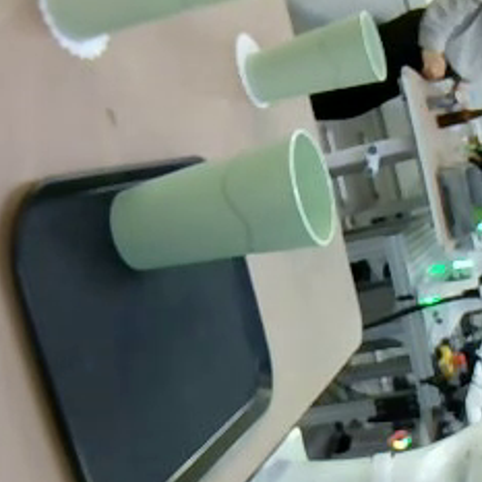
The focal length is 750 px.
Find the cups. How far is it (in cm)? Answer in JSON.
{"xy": [228, 201], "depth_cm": 52.2}
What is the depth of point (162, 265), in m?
0.582
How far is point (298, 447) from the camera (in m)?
1.176
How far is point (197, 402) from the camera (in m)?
0.651
